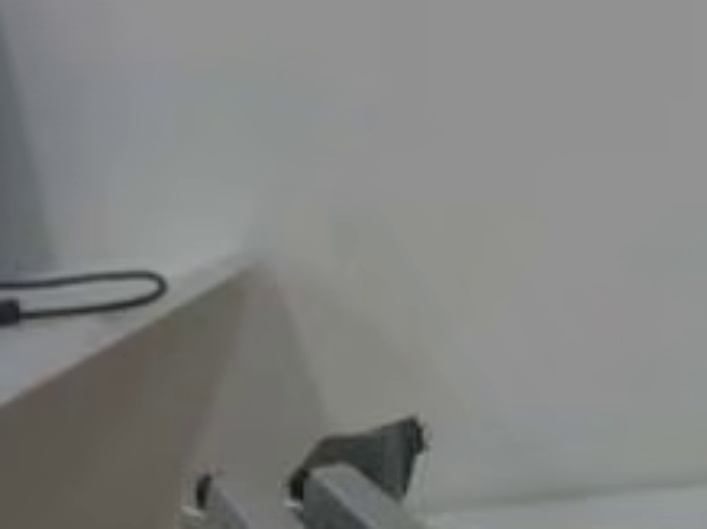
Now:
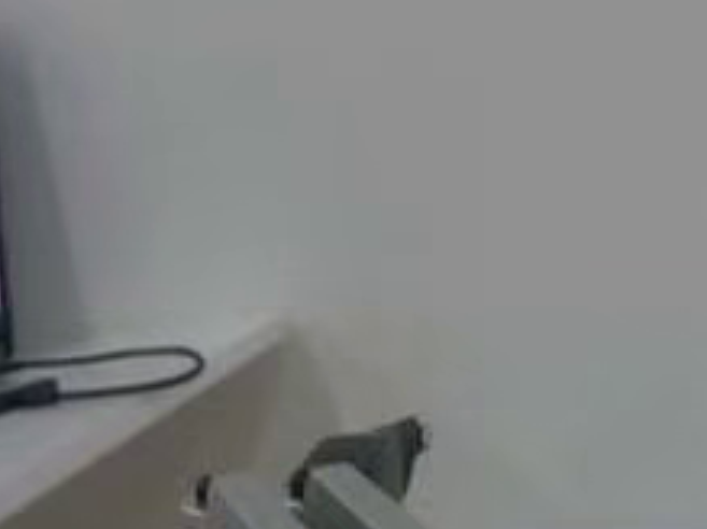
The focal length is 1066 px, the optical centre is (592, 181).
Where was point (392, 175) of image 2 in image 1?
[360, 108]
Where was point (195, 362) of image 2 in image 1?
[157, 285]
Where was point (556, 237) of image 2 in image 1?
[524, 172]
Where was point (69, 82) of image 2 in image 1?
[34, 7]
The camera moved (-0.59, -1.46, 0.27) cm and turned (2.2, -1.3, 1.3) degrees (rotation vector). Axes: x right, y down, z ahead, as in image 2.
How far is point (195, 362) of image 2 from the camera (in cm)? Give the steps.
Match in image 1: (157, 285)
Lens distortion: small
Without the rotation = (157, 285) rotated by (-2.2, 1.3, -1.3) degrees = (186, 335)
Disparity in y = 335 - 362 = -27 px
Pixels from centre = 335 - 181 = 154 px
Depth = (focal length * move down - pixels from centre * move ahead) / disparity = (1066 * (-1.46) - 154 * 0.27) / (-27) = (-1556.36 - 41.58) / (-27) = -1597.94 / (-27) = 59.2 cm
